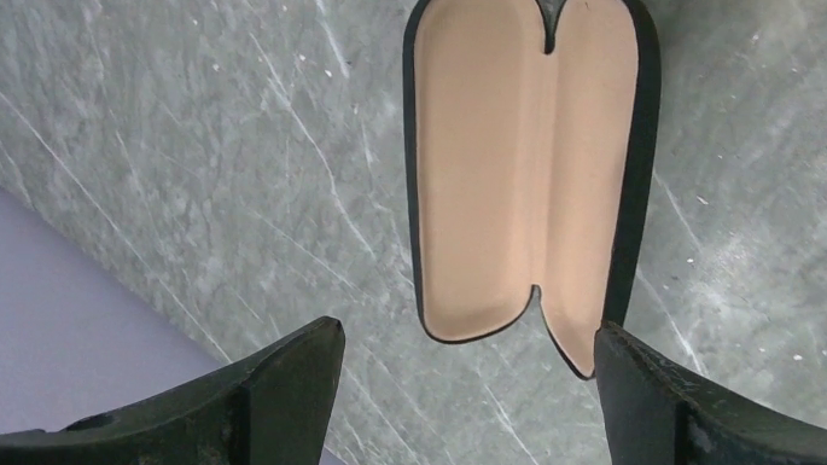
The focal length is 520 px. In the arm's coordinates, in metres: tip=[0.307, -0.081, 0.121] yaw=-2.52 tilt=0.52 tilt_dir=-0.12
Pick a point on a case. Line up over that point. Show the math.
Case: at (533, 94)
Spot straight below the gripper: (560, 202)
Error right in the picture: about -0.018 m
Error up in the picture: about 0.041 m
Picture right, in the arm's axes = (cos(yaw), sin(yaw)) = (cos(-2.52), sin(-2.52)) = (-0.813, -0.582)
Picture up, in the arm's axes = (-sin(yaw), cos(yaw)) = (0.582, -0.813)
Move = error right * picture right + error up * picture up = -0.018 * (-0.813, -0.582) + 0.041 * (0.582, -0.813) = (0.038, -0.023) m
Target = tip + move = (0.307, -0.081) + (0.038, -0.023) = (0.345, -0.104) m
Distance to move = sqrt(0.038^2 + (-0.023)^2) = 0.044 m
Lined up to begin with (within 0.02 m)? 0.044 >= 0.02, so no
